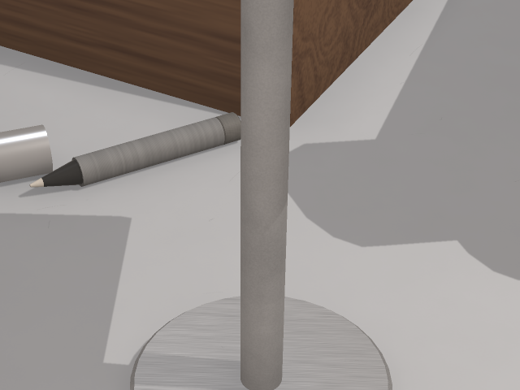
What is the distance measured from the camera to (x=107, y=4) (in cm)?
69.2

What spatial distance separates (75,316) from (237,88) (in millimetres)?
195

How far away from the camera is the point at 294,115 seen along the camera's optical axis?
2.228ft

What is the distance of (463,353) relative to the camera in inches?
20.61

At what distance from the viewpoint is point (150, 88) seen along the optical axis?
27.98 inches

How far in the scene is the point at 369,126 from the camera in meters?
0.680

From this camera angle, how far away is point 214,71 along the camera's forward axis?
67.9 centimetres

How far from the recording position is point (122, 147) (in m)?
0.629

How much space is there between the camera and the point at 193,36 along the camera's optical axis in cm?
67.3

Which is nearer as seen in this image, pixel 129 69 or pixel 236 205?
pixel 236 205

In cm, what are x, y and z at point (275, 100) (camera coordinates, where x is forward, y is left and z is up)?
(40.8, -0.6, 3.3)

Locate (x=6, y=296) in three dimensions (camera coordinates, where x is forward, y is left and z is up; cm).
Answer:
(55.2, 12.1, -4.9)

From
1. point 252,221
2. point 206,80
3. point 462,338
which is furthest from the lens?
point 206,80

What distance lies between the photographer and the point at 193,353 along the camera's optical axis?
0.510 meters

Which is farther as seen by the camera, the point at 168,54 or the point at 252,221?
the point at 168,54

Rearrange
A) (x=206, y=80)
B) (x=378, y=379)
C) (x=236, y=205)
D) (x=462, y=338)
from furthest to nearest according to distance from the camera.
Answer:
(x=206, y=80) → (x=236, y=205) → (x=462, y=338) → (x=378, y=379)

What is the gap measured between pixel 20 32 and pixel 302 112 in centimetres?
19.4

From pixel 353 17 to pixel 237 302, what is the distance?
25.1 cm

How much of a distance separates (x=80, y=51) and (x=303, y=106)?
0.148 meters

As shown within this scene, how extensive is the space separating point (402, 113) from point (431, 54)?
0.077 meters

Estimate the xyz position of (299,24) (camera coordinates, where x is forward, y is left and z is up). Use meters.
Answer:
(0.647, -0.022, 0.095)

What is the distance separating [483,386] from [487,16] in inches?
14.22
